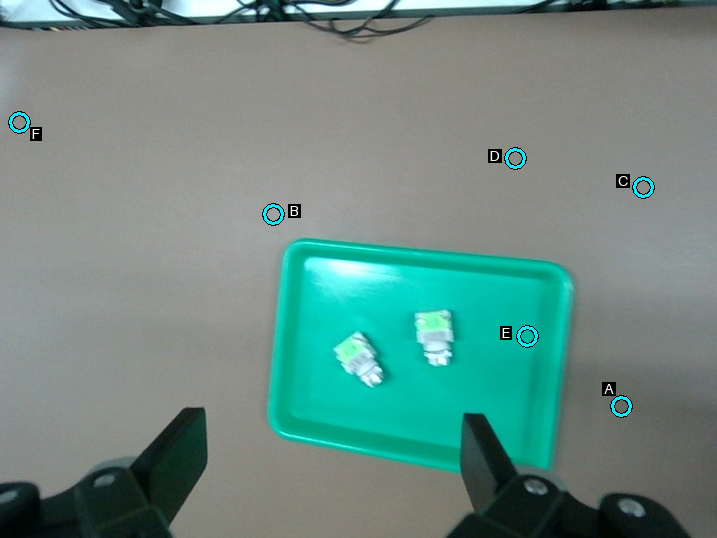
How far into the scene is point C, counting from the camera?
48.1 centimeters.
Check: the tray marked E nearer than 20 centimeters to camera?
No.
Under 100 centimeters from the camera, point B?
Yes.
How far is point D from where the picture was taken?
50.8 centimeters.
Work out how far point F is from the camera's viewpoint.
64.7 centimeters.
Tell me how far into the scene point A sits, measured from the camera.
48.8 centimeters.
